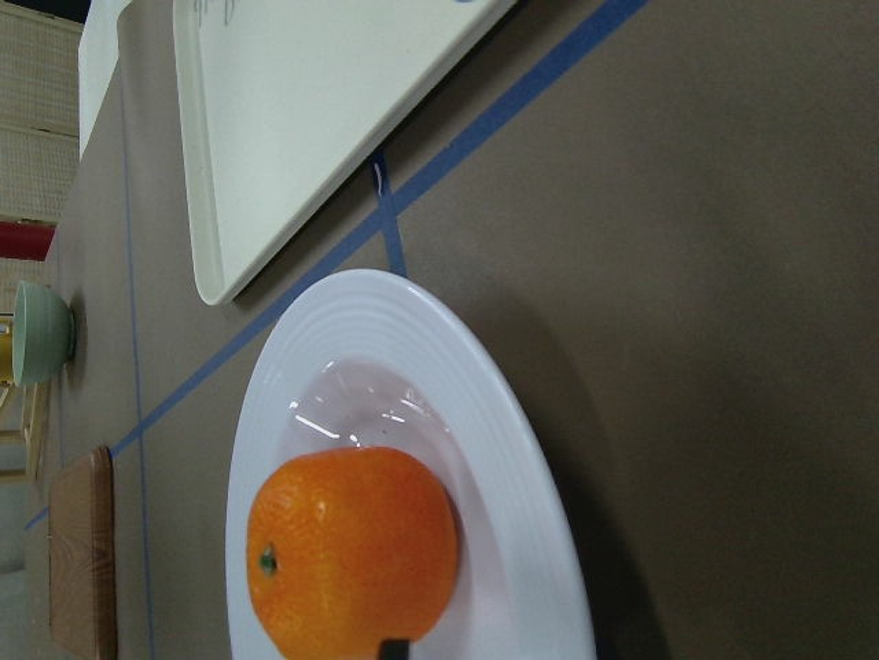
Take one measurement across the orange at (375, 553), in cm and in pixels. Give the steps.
Real size ≈ 6.2 cm
Edge pixels: (247, 553), (456, 553)
Size in the image = 456 − 247 = 209 px
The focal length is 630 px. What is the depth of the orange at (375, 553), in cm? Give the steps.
Distance = focal length × real size ÷ size in the image = 630 × 6.2 ÷ 209 = 18.7 cm
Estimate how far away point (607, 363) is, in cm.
17.6
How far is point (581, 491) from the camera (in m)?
0.182
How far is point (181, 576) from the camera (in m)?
0.460
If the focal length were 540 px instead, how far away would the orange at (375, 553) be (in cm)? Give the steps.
Distance = focal length × real size ÷ size in the image = 540 × 6.2 ÷ 209 = 16.0 cm
